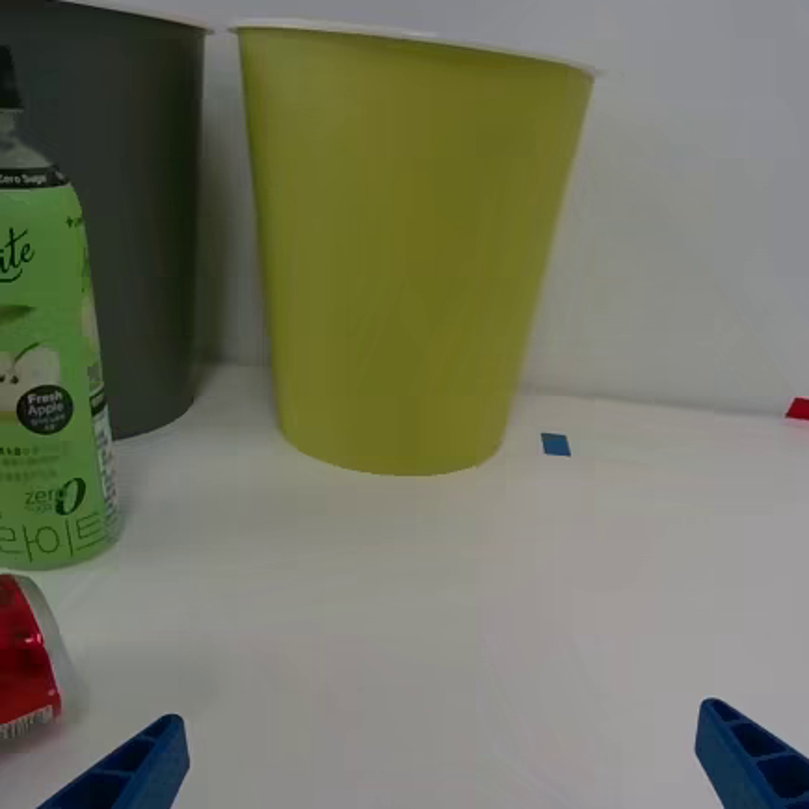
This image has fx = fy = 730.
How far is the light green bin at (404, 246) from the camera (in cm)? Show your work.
Real span ≈ 22.7 cm
Edge pixels: (343, 467), (415, 37)
Span in pixels = √((415 - 343)² + (467 - 37)²) = 436 px
Distance from the camera = focal length × real span / span in pixels = 730 × 22.7 / 436 = 38.0 cm
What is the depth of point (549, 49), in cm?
48.4
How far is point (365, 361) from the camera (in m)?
0.410
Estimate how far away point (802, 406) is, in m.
0.623
